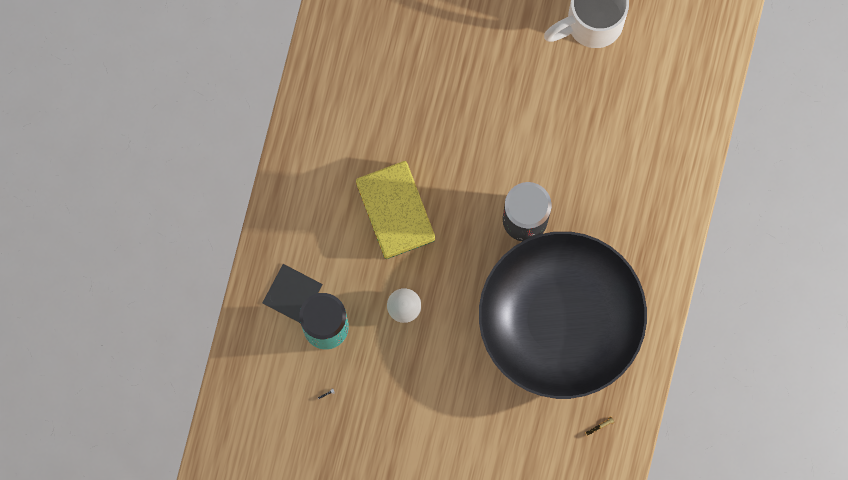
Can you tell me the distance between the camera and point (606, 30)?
4.188m

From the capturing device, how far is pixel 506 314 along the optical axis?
13.942ft

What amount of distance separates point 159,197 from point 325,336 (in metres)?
1.093

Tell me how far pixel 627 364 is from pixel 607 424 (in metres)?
0.082

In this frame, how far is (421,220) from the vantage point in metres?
4.244

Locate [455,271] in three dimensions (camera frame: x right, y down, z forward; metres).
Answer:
(0.037, 0.037, 4.268)

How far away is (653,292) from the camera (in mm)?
4264

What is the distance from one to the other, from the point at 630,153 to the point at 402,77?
0.925ft

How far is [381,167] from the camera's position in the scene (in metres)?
4.283

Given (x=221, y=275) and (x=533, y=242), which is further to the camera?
(x=221, y=275)

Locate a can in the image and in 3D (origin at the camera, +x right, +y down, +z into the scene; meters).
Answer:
(526, 211), at (0.116, -0.032, 4.141)

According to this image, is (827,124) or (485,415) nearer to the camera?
(485,415)

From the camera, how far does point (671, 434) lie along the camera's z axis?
513.1 centimetres

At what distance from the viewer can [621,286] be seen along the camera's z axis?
424.2 centimetres

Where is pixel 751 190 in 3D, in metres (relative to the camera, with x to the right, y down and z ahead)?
(0.463, -0.070, 5.172)

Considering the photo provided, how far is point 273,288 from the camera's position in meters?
4.263

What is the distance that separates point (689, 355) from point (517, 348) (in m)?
0.937

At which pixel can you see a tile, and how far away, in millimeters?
(290,292), 4262 millimeters
